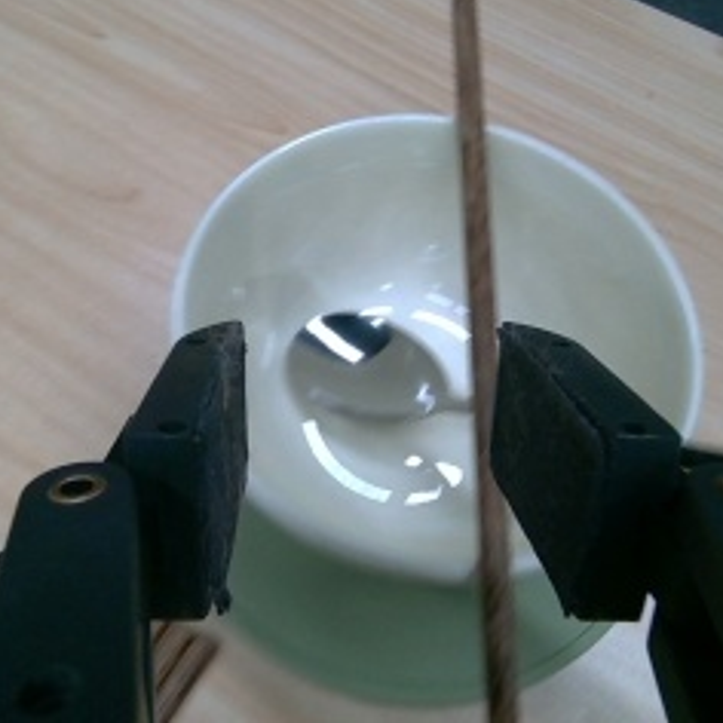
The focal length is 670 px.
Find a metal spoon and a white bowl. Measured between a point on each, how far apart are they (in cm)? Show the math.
Metal spoon: at (359, 369), depth: about 19.7 cm
White bowl: at (329, 234), depth: about 20.2 cm
Gap across the image: about 4.2 cm
Depth gap = 20.2 - 19.7 = 0.5 cm
Straight-line distance = sqrt(gap across the image^2 + depth gap^2) = sqrt(4.2^2 + 0.5^2) = 4.2 cm
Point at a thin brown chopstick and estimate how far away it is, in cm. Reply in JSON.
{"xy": [507, 684], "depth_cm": 17.7}
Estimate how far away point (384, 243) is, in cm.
21.0
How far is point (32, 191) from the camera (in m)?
0.254
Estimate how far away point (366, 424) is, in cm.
19.5
